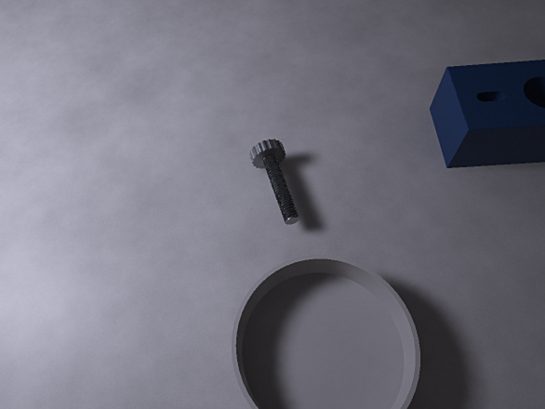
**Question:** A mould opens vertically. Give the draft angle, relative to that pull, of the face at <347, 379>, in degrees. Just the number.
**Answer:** 90

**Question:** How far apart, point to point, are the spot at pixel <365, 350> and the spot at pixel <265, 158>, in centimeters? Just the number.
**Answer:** 16.1

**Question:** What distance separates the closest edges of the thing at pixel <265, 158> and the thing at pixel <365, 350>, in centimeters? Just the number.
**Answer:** 3.4

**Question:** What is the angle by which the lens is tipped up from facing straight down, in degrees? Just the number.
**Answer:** 28

